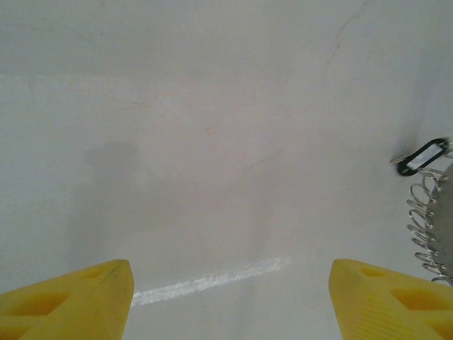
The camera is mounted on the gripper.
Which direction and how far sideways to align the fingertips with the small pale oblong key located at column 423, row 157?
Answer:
192 mm to the right
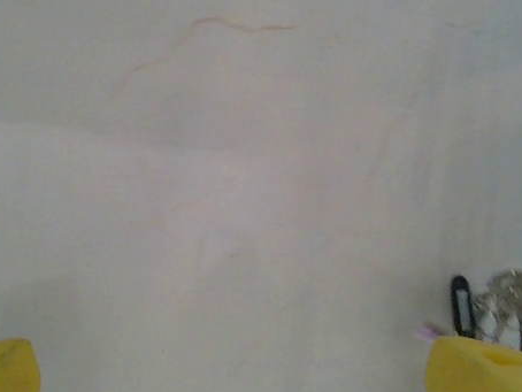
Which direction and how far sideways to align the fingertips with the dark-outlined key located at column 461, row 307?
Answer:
172 mm to the right
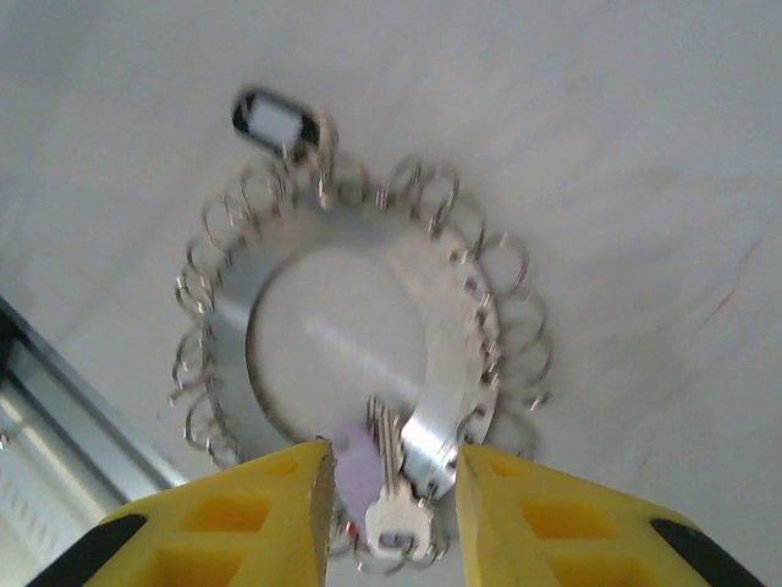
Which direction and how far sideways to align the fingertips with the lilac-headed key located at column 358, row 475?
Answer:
14 mm to the left
